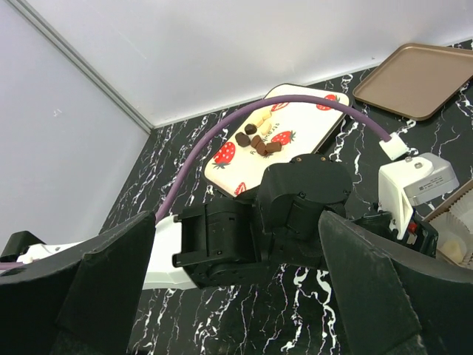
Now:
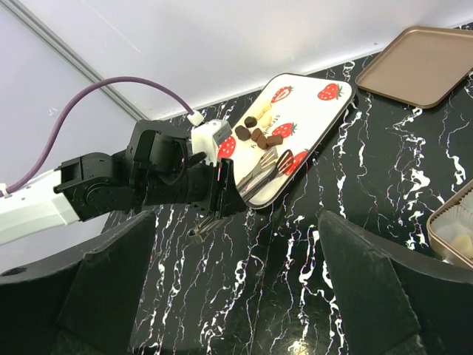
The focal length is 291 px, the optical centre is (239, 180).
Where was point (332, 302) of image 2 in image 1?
[325, 304]
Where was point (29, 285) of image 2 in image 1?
on the gripper
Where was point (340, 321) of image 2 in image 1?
[333, 322]
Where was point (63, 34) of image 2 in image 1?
[72, 38]
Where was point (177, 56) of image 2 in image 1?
[181, 63]
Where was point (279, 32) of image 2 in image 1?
[281, 44]
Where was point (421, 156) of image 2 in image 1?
hidden
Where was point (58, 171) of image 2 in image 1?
moved
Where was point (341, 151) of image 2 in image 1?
[338, 159]
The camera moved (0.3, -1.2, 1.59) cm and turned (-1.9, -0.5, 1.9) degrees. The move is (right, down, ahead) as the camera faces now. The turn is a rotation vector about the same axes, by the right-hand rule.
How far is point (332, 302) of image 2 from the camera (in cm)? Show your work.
In image 1: (325, 304)
Lens distortion: small
With the camera's turn undone = (325, 304) rotated by (1.9, 0.5, -1.9) degrees = (330, 290)
Shift in y = 290 - 302 = -12 px
Pixels from centre = 290 - 180 = 110 px
Depth = (focal length · move down - pixels from centre · move ahead) / shift = (291 · (-1.2) - 110 · 1.59) / (-12) = (-349.2 - 174.9) / (-12) = -524.1 / (-12) = 43.7 cm
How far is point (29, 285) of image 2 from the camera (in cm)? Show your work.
In image 1: it moves with the camera, so can't triangulate
Depth by eye ≈ 6.1 cm
